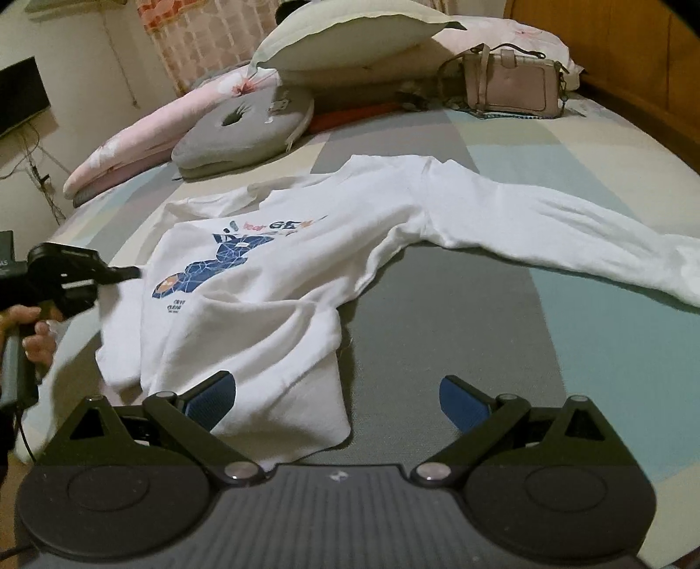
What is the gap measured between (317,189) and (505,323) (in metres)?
0.296

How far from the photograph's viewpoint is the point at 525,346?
0.193m

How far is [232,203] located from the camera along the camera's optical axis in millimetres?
426

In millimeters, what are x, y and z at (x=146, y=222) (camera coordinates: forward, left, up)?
(542, 373, 151)

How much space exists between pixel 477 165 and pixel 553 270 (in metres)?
0.217

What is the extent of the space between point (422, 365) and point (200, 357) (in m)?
0.141

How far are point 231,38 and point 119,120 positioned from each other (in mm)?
1049

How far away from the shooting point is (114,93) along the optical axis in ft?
5.500

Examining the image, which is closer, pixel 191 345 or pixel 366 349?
pixel 191 345

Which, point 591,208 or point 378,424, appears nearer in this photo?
point 378,424

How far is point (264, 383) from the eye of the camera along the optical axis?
0.582 ft

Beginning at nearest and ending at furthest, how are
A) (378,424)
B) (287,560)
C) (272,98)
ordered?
1. (287,560)
2. (378,424)
3. (272,98)

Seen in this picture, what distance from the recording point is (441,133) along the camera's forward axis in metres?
0.484

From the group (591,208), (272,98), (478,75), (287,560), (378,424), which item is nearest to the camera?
(287,560)

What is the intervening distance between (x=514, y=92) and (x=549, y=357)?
59.1 centimetres

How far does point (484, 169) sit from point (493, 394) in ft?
1.026

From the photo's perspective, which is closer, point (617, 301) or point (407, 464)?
point (407, 464)

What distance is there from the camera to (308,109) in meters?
0.615

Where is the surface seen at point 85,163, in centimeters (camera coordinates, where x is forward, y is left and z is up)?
(92.3, 100.8, 54.4)

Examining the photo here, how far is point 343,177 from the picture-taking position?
41.0 centimetres

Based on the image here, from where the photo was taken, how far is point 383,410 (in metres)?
0.192

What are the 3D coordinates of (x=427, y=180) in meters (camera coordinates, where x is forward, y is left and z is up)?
(0.352, -0.104, 0.139)

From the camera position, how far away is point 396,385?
203mm
